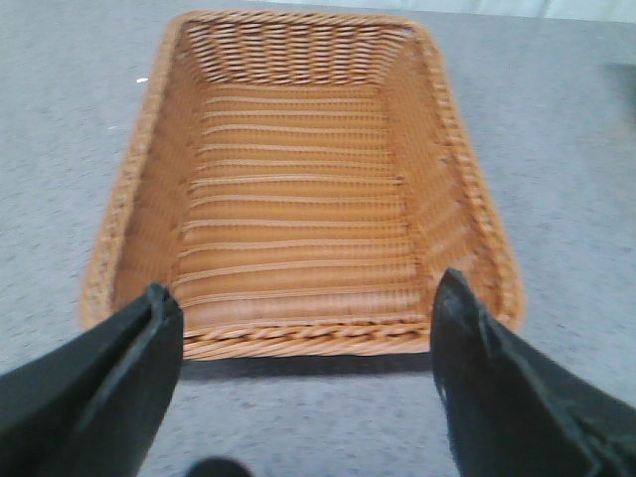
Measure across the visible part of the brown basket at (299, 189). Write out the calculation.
Physical size ≈ 24.3 cm
Edge pixels: (114, 187), (481, 178)
Size in the image = √((481 - 114)² + (187 - 178)²) = 367 px
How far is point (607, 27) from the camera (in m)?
0.65
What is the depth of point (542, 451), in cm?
7.2
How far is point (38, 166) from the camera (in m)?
0.41
